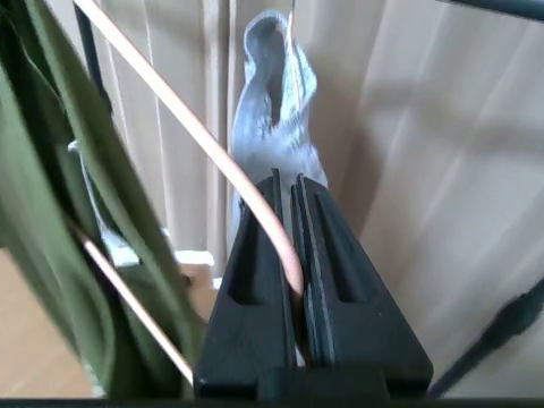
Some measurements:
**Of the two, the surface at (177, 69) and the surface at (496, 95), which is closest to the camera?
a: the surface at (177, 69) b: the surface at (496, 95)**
b

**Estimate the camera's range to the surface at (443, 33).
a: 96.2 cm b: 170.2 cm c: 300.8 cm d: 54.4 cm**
d

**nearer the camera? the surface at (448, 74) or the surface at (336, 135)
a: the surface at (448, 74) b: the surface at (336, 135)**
a

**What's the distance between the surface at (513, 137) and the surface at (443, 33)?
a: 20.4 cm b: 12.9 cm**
a

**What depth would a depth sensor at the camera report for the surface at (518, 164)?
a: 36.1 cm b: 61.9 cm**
b

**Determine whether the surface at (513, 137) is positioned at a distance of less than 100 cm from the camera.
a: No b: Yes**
b

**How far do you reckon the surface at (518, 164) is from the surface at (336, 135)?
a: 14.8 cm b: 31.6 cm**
b

